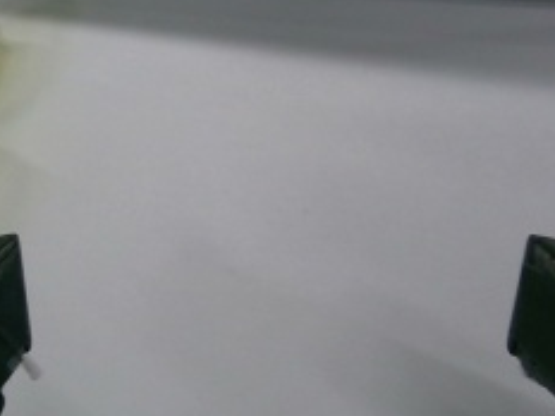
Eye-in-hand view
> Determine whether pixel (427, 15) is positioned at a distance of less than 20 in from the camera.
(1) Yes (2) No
(1) Yes
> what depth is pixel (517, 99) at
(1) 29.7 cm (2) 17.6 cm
(2) 17.6 cm
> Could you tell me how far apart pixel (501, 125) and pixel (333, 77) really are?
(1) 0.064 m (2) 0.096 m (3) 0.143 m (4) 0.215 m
(1) 0.064 m
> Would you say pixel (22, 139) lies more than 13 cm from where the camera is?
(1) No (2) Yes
(2) Yes
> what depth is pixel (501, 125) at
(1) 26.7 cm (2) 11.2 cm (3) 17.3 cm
(3) 17.3 cm
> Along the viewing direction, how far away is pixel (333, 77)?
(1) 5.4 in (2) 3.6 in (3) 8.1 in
(3) 8.1 in
